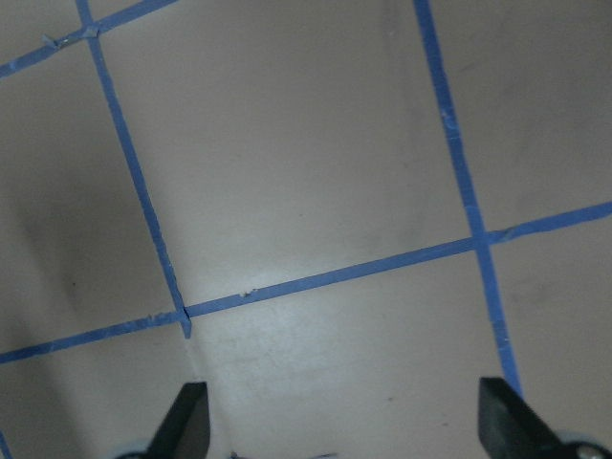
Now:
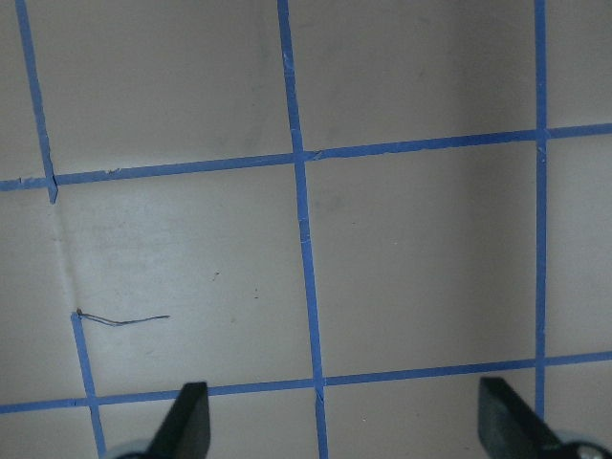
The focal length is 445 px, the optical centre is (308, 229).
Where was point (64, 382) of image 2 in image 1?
out of view
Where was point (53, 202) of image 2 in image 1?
[187, 337]
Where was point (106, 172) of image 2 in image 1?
[241, 295]
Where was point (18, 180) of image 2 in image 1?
[148, 317]
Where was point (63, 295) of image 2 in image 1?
[214, 438]
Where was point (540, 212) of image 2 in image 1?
out of view
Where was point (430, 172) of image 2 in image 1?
out of view
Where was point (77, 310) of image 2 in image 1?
[232, 453]
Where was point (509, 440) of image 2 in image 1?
on the gripper
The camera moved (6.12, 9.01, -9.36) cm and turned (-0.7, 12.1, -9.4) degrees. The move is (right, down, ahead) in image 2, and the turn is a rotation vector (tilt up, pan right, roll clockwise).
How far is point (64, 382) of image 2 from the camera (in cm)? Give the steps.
Match in image 1: out of view, so can't triangulate
Depth ~ 47.8 cm
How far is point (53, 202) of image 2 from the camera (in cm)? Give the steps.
Match in image 1: (187, 337)
Lens distortion: small
Corrected for the turn = (187, 337) rotated by (0.7, -12.1, 9.4) degrees = (61, 310)
Parallax in y = 310 - 202 = 108 px
Pixels from centre = 310 - 229 = 81 px
Depth = (focal length * move down - pixels from centre * move ahead) / parallax = (445 * 9.01 - 81 * (-9.36)) / 108 = (4009.45 - (-758.16)) / 108 = 4767.61 / 108 = 44.1 cm
